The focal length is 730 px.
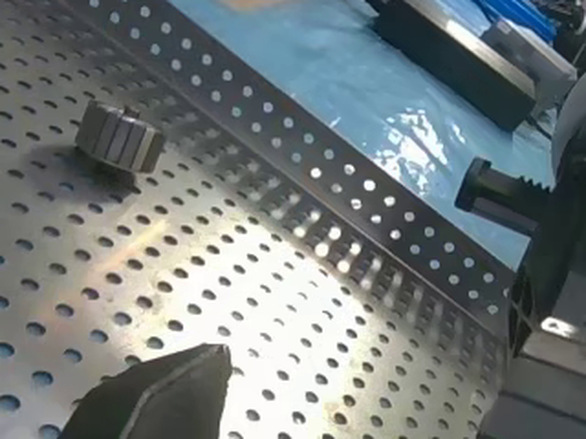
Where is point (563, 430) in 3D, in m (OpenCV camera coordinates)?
(0.038, 0.030, 0.094)

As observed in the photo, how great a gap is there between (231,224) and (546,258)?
0.23 metres

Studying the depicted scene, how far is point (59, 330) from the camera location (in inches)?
9.92

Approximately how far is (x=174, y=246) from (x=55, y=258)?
0.06 m

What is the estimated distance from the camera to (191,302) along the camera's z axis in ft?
0.98

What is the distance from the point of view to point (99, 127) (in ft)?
1.05

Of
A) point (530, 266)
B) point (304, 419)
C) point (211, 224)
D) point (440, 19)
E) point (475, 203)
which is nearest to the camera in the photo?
point (530, 266)

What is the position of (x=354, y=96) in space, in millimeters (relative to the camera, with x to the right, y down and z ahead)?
(51, -100, 598)

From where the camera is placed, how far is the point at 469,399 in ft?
1.13

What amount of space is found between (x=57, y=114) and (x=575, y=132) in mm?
254

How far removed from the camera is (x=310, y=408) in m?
0.28

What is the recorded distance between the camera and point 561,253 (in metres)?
0.14

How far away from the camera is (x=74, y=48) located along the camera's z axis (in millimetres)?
407

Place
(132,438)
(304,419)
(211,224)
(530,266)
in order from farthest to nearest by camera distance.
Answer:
1. (211,224)
2. (304,419)
3. (530,266)
4. (132,438)

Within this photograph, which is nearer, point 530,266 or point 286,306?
point 530,266

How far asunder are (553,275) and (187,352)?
2.97 inches

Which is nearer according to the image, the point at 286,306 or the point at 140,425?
the point at 140,425

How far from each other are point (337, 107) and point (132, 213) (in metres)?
0.27

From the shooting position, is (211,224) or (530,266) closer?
(530,266)

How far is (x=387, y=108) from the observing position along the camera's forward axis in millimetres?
621

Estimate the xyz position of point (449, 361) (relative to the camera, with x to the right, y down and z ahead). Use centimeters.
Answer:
(8.1, 7.4, 36.3)

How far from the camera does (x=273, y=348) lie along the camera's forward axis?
0.989 feet

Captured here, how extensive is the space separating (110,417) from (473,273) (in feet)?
1.17
